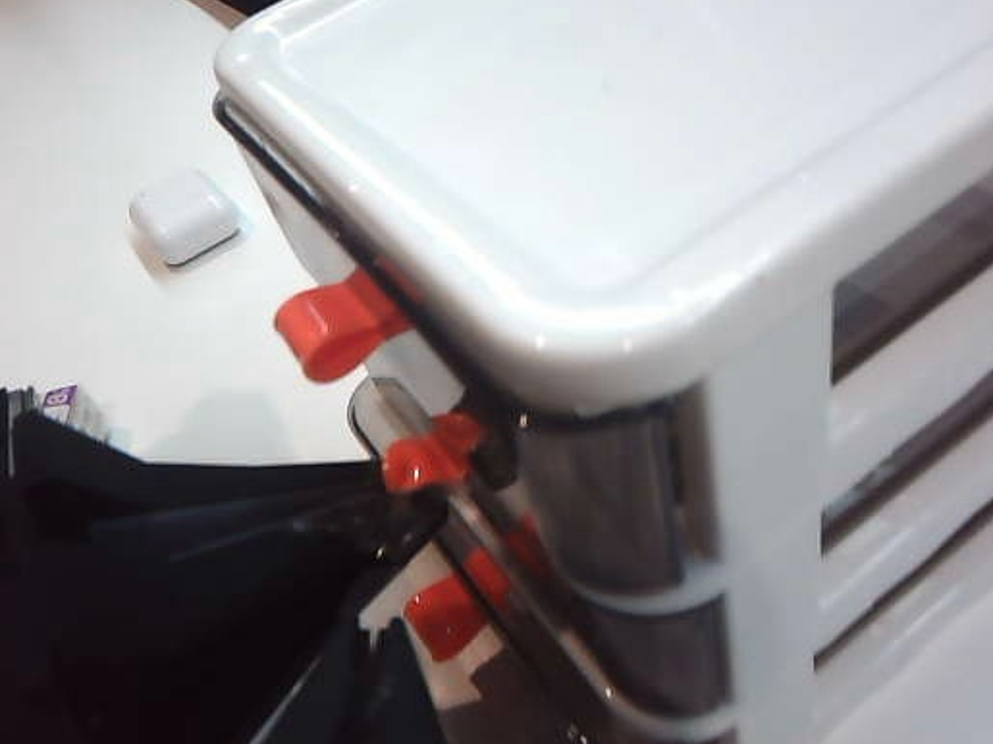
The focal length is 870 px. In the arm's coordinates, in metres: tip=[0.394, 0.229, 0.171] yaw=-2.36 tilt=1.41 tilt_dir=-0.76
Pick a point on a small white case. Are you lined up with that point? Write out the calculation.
Small white case: pixel (184, 214)
Spot straight below the gripper: below the picture
Error right in the picture ≈ -0.149 m
Error up in the picture ≈ 0.284 m
Picture right, in the arm's axes = (cos(yaw), sin(yaw)) = (cos(-2.36), sin(-2.36)) = (-0.710, -0.704)
Picture up, in the arm's axes = (-sin(yaw), cos(yaw)) = (0.704, -0.710)
Move = error right × picture right + error up × picture up = -0.149 × (-0.710, -0.704) + 0.284 × (0.704, -0.710) = (0.306, -0.097) m
New position = tip + move = (0.394, 0.229) + (0.306, -0.097) = (0.700, 0.132) m
Length of the move = √(0.306² + (-0.097)²) = 0.321 m
Lined up (within 0.02 m)? 0.321 ≥ 0.02, so no
